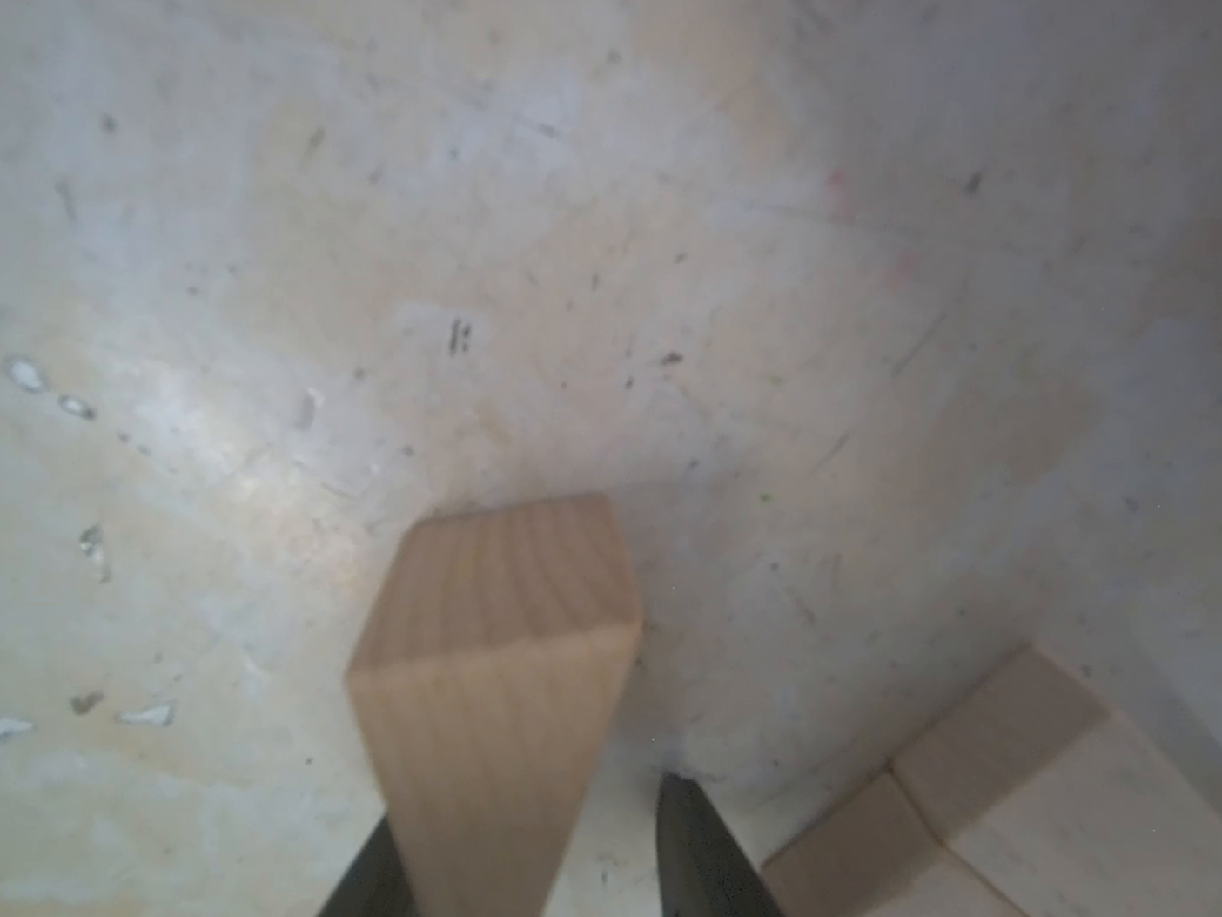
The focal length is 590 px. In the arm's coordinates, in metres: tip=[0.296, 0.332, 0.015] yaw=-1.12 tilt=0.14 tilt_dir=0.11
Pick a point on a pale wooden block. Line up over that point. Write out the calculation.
Pale wooden block: pixel (1039, 785)
Spot straight below the gripper: (560, 776)
Error right in the image ≈ 0.064 m
Error up in the image ≈ 0.013 m
Image right, in the arm's axes = (cos(yaw), sin(yaw)) = (cos(-1.12), sin(-1.12)) = (0.436, -0.900)
Image up, in the arm's axes = (-sin(yaw), cos(yaw)) = (0.900, 0.436)
Move = error right × image right + error up × image up = 0.064 × (0.436, -0.900) + 0.013 × (0.900, 0.436) = (0.040, -0.052) m
New position = tip + move = (0.296, 0.332) + (0.040, -0.052) = (0.336, 0.280) m
Distance to move = √(0.040² + (-0.052)²) = 0.066 m
Lined up before moving (within 0.02 m)? 0.066 ≥ 0.02, so no
